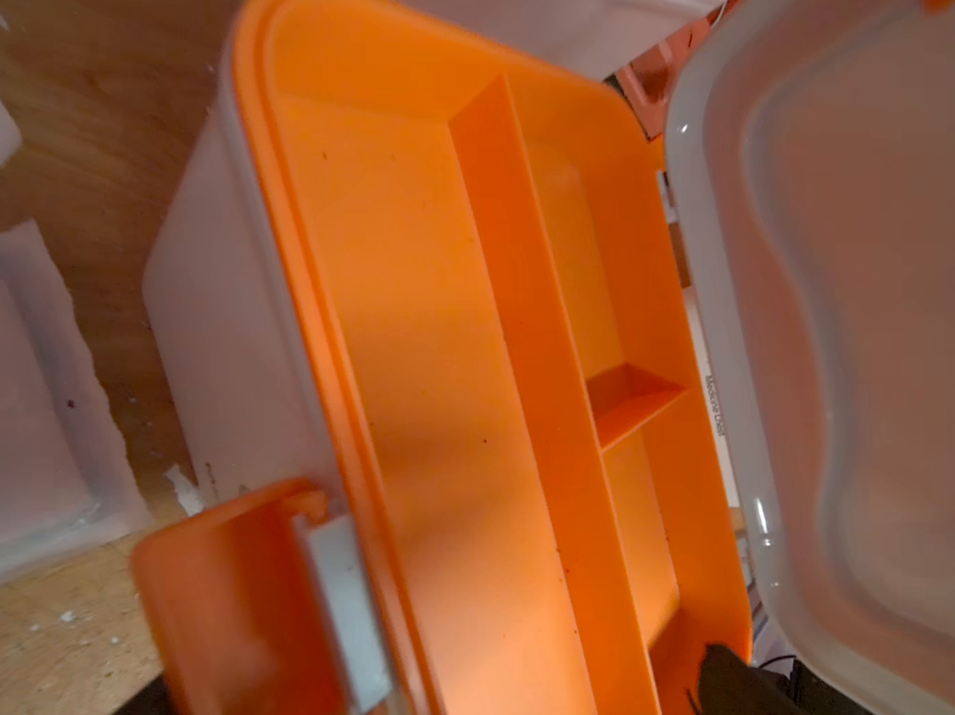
**Does the orange latch at (234, 633) lie closer than 0.8in to the tips of the claw? Yes or no?**
No.

